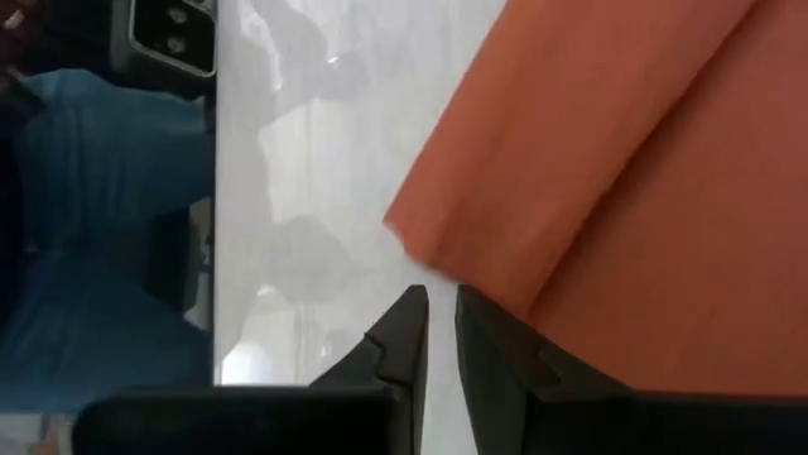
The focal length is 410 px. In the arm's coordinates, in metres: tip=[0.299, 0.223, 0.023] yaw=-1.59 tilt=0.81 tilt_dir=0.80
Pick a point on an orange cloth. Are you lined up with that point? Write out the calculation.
Orange cloth: at (601, 197)
Going straight down, the gripper lands at: (480, 299)
Gap right in the image ≈ 0.036 m
Gap up in the image ≈ 0.027 m
Image right, in the arm's axes = (cos(yaw), sin(yaw)) = (cos(-1.59), sin(-1.59)) = (-0.019, -1.000)
Image up, in the arm's axes = (-sin(yaw), cos(yaw)) = (1.000, -0.019)
Move = gap right × image right + gap up × image up = 0.036 × (-0.019, -1.000) + 0.027 × (1.000, -0.019) = (0.026, -0.037) m
Target = tip + move = (0.299, 0.223) + (0.026, -0.037) = (0.325, 0.186) m
Length of the move = √(0.026² + (-0.037)²) = 0.045 m
Lined up (within 0.02 m)? 0.045 ≥ 0.02, so no
